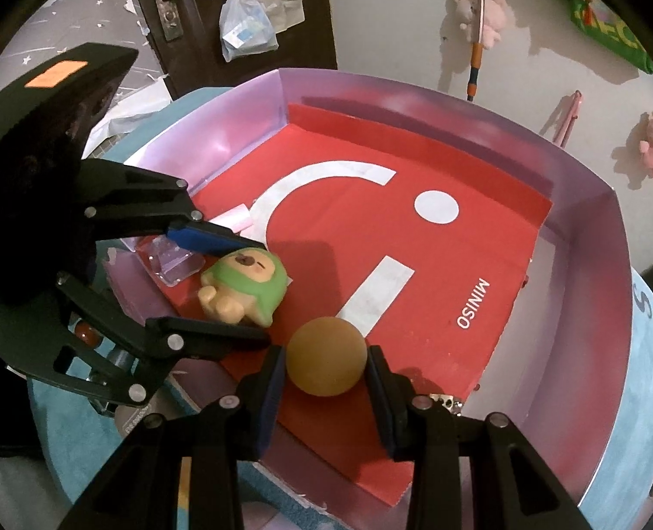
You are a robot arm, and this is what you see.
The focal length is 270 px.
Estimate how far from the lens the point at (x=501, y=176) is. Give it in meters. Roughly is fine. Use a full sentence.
The camera is separated from the point at (x=501, y=176) by 0.15 meters.
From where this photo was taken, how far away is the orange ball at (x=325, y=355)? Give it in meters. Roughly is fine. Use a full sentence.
The z-distance from the camera to the orange ball at (x=325, y=355) is 0.11 meters.
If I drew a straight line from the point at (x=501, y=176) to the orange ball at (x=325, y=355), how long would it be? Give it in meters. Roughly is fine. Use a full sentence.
From the point at (x=501, y=176) to the orange ball at (x=325, y=355) it is 0.17 meters.
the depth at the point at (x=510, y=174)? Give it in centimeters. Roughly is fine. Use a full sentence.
Measured from the camera, the point at (x=510, y=174) is 15 centimeters away.
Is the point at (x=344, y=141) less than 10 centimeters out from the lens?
no
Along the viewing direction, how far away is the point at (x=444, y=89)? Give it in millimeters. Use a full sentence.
The distance between the lens and the point at (x=444, y=89) is 847 millimeters.
